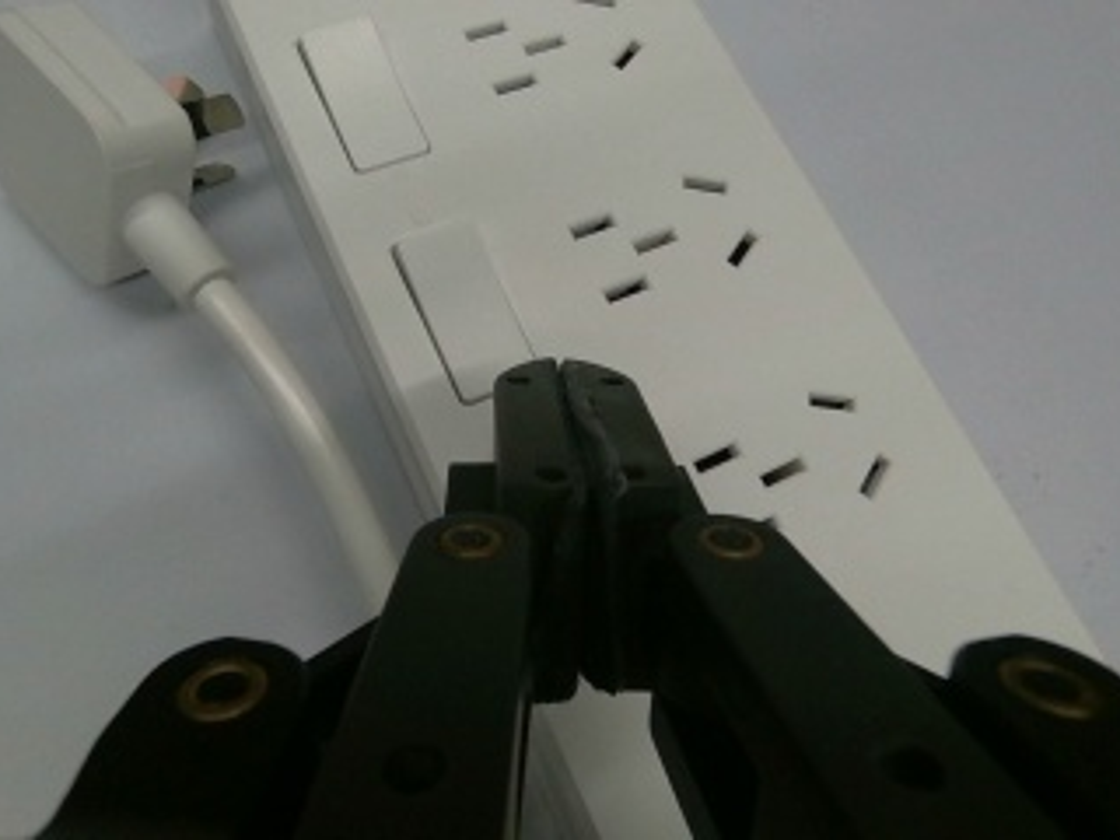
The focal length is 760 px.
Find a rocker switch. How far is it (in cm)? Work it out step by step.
Location: (460, 309)
Edges: (426, 326), (506, 290)
Span in the image = sqrt((506 - 426)^2 + (326 - 290)^2) = 88 px
True span ≈ 1.4 cm
Depth = focal length * true span / span in the image = 760 * 1.4 / 88 = 12.1 cm
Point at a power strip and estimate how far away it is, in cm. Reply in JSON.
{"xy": [743, 330], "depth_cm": 12.5}
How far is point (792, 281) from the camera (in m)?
0.129
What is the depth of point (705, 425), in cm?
11.9
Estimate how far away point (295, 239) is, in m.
0.149
